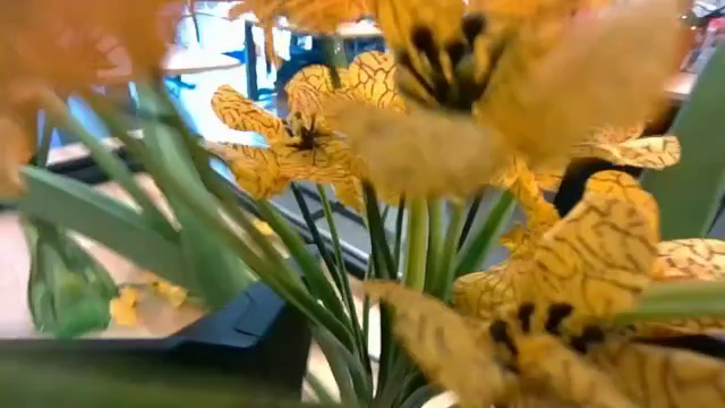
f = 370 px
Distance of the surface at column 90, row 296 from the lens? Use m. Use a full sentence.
The surface at column 90, row 296 is at a depth of 0.335 meters.

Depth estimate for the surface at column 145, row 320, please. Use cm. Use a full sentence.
The camera sees the surface at column 145, row 320 at a depth of 34.1 centimeters.

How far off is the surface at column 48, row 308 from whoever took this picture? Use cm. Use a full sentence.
From where the picture was taken, the surface at column 48, row 308 is about 31.7 centimeters away.

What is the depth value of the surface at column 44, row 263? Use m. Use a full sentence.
The depth of the surface at column 44, row 263 is 0.315 meters.

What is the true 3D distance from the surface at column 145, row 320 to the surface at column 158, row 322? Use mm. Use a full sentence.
The vector from the surface at column 145, row 320 to the surface at column 158, row 322 has a length of 12 millimeters.

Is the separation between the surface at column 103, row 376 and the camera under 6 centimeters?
yes

